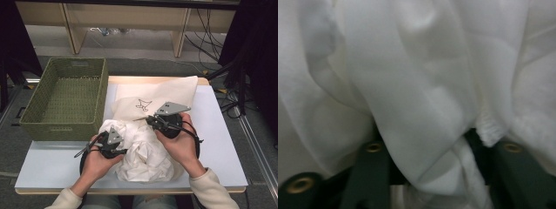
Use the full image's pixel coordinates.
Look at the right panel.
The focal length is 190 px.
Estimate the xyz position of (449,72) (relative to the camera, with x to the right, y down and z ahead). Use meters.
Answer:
(0.014, -0.014, 0.081)

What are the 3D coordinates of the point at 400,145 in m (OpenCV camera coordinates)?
(-0.007, 0.016, 0.074)

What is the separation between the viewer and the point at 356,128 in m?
0.083

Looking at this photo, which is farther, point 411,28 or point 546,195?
point 411,28

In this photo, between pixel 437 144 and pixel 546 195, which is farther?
pixel 437 144

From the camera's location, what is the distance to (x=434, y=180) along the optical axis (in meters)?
0.075

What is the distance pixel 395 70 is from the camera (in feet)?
0.244

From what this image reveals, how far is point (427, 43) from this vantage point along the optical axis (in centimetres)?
8.0

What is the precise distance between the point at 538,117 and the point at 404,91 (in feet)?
0.223

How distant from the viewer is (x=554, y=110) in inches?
3.69

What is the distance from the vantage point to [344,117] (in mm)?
84

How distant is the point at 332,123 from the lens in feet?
0.273

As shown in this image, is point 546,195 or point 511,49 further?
point 511,49

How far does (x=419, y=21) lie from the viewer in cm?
7.8

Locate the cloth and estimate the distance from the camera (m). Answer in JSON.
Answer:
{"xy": [419, 87], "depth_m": 0.076}

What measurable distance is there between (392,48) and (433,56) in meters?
0.018

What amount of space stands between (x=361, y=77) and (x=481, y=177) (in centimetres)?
6.2
